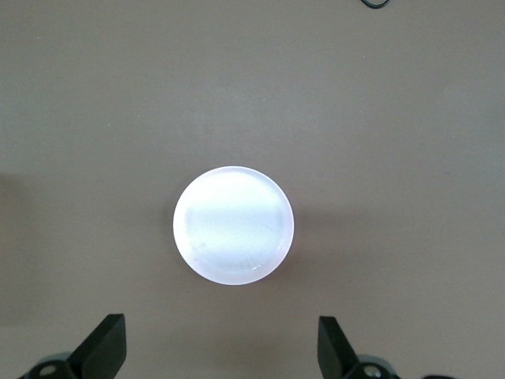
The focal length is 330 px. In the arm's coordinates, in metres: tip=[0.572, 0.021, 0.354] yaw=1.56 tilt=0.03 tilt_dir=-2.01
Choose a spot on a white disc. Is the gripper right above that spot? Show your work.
White disc: at (234, 224)
Going straight down, the gripper lands at: (243, 219)
Offset right in the image ≈ -0.015 m
Offset up in the image ≈ -0.008 m
Image right, in the arm's axes = (cos(yaw), sin(yaw)) = (cos(1.56), sin(1.56)) = (0.011, 1.000)
Image up, in the arm's axes = (-sin(yaw), cos(yaw)) = (-1.000, 0.011)
Move = offset right * image right + offset up * image up = -0.015 * (0.011, 1.000) + (-0.008) * (-1.000, 0.011) = (0.008, -0.015) m
Goal = tip + move = (0.572, 0.021) + (0.008, -0.015) = (0.580, 0.006) m
Length of the move = sqrt(0.008^2 + (-0.015)^2) = 0.017 m
Lined up (within 0.02 m)? 0.017 < 0.02, so yes
